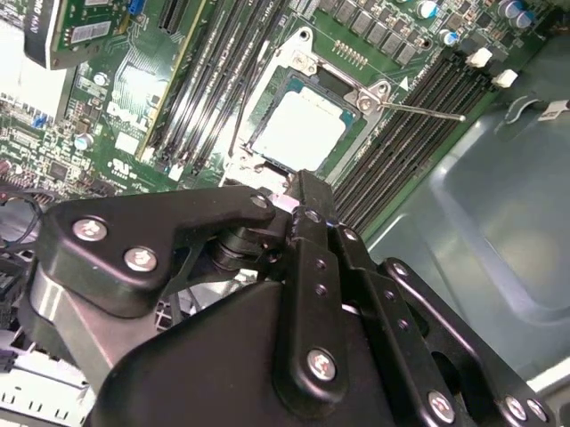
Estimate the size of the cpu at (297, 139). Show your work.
Physical size ≈ 4.8 cm
Opposite edges: (283, 163), (323, 98)
Size in pixels = √((323 − 283)² + (163 − 98)²) = 76 px
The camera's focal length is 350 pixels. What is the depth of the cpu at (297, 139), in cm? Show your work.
Depth = focal length × physical size / size in pixels = 350 × 4.8 / 76 = 22.1 cm
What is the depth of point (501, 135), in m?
0.204
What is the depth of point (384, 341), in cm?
8.2
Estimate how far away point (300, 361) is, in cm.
6.3
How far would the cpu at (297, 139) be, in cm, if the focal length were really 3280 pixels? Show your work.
Depth = focal length × physical size / size in pixels = 3280 × 4.8 / 76 = 207.2 cm
